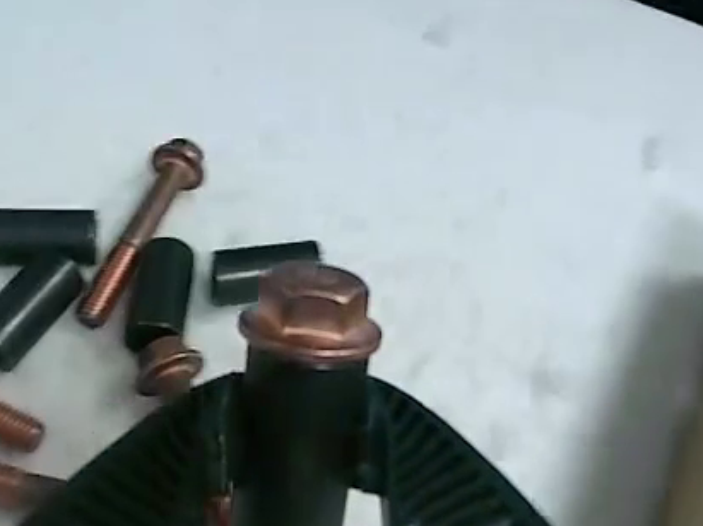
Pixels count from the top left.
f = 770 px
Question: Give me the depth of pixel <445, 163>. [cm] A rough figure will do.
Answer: 30

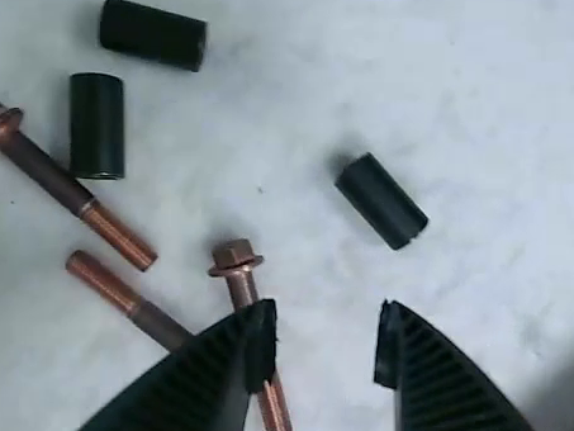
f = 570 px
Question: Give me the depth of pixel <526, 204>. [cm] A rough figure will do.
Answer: 21

